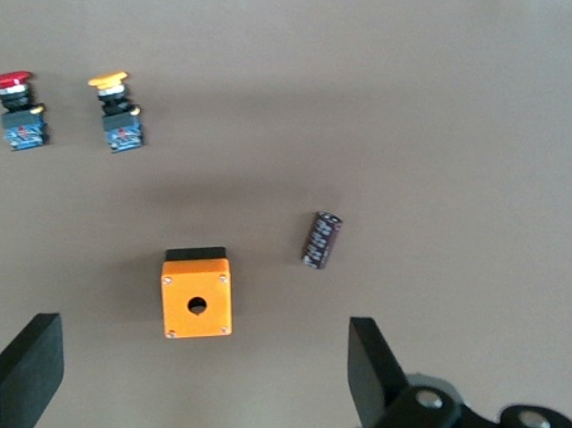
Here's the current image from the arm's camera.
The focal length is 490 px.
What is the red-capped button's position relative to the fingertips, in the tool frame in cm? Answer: Left: 21.9 cm; up: 9.4 cm; forward: 33.4 cm.
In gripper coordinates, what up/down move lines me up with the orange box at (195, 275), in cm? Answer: Down: 11.2 cm.
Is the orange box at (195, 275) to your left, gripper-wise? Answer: Yep.
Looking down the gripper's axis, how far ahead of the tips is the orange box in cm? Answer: Approx. 34.5 cm.
